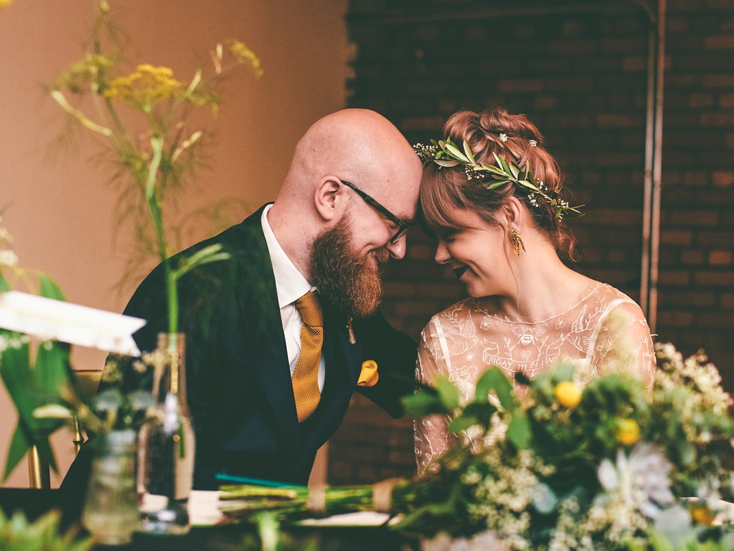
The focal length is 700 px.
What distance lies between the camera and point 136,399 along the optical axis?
839 millimetres

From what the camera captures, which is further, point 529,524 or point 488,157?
point 488,157

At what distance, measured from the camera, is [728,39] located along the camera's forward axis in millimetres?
3244

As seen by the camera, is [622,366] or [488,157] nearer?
[622,366]

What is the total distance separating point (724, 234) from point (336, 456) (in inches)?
89.6

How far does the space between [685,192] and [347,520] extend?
9.37 ft

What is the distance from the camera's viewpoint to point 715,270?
10.8 feet

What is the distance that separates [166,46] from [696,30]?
8.04 ft

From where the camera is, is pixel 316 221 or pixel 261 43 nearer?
pixel 316 221

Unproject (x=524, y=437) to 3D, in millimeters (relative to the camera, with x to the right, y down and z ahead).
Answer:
(183, 188, 806)

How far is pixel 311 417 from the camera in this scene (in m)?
1.83

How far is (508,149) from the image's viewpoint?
188 centimetres

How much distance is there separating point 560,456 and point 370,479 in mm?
3068

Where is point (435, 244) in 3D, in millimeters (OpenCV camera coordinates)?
(361, -162, 3682)

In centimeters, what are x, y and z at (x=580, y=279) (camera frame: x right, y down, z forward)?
(61, 1, 196)

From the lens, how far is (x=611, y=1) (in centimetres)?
332

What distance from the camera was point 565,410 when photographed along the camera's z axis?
862mm

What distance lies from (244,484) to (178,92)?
22.9 inches

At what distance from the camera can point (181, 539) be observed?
0.91m

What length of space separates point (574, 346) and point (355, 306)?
597mm

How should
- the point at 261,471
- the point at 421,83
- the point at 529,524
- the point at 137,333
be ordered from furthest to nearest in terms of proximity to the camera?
the point at 421,83, the point at 261,471, the point at 137,333, the point at 529,524

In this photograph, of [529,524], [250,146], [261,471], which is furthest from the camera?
[250,146]

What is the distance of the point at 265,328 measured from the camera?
64.8 inches
